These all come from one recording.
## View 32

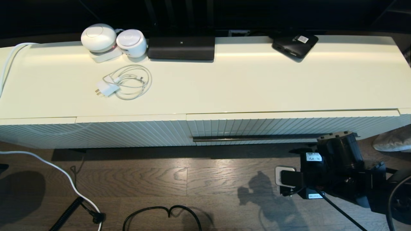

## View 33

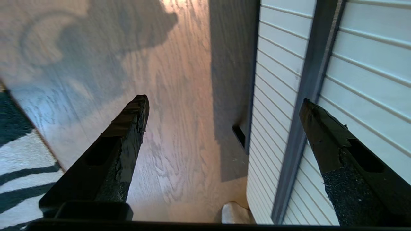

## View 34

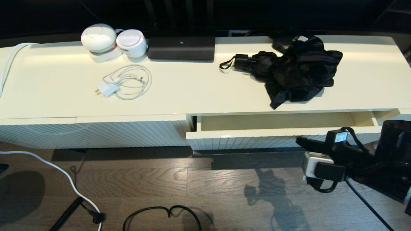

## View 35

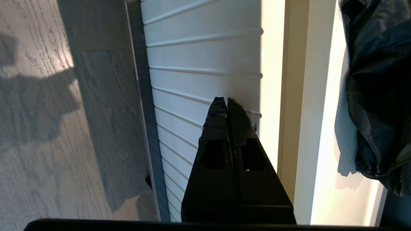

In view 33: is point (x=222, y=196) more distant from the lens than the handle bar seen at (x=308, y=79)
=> Yep.
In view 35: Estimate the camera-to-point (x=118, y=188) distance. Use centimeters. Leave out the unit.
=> 51.2
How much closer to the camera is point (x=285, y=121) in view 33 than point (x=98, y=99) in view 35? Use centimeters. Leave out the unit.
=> 15.6
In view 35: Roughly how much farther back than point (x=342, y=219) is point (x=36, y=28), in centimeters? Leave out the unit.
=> 11.6
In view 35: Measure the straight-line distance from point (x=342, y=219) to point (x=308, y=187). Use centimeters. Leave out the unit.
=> 11.3
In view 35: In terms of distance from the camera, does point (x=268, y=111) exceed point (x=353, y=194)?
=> Nope.
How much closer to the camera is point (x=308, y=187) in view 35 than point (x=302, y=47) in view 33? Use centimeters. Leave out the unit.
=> 4.4
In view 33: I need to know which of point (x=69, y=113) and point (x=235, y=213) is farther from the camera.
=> point (x=235, y=213)
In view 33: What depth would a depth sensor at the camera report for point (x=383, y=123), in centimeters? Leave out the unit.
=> 15.6
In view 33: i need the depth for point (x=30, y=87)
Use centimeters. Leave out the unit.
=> 39.0
